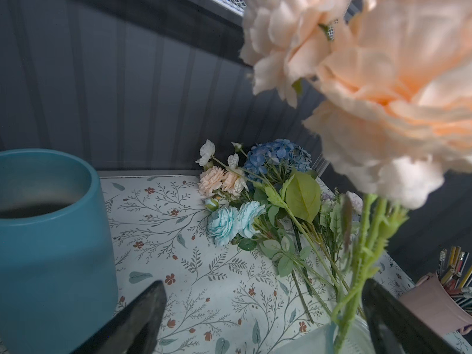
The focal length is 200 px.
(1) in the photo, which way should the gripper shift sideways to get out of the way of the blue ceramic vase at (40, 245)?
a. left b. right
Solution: b.
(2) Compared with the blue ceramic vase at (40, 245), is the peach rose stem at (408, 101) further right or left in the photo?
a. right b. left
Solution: a.
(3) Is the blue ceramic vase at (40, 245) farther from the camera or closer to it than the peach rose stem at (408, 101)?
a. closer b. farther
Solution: b.
